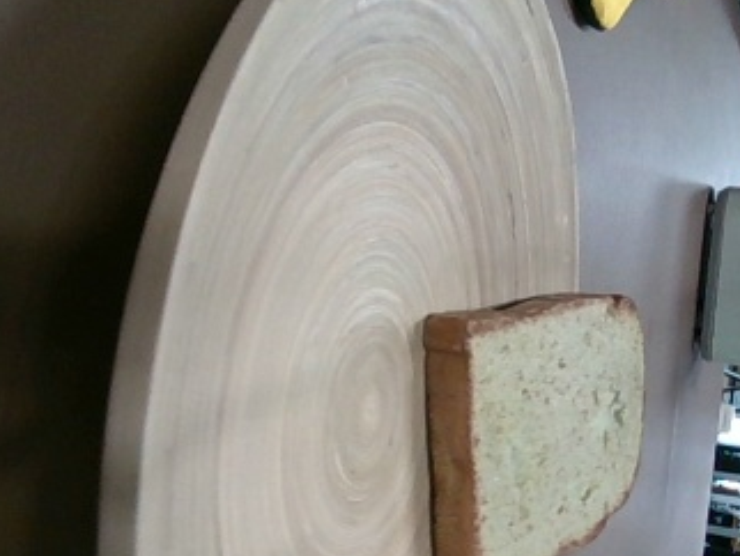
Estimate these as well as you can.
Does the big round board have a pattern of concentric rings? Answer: Yes, its surface is covered in concentric rings.
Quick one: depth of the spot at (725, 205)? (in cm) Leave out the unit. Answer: 121.6
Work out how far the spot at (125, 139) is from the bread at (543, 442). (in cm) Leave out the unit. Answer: 21.8
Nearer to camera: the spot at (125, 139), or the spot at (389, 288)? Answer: spot at (125, 139)
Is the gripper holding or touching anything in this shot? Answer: No gripper fingers are visible in the frame, and nothing is seen being held.
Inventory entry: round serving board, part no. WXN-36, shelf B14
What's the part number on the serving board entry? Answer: WXN-36
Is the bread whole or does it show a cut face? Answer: It shows a flat, pale cut face with brown crust around the edge.
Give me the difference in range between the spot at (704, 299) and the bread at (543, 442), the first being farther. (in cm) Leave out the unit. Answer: 88.4
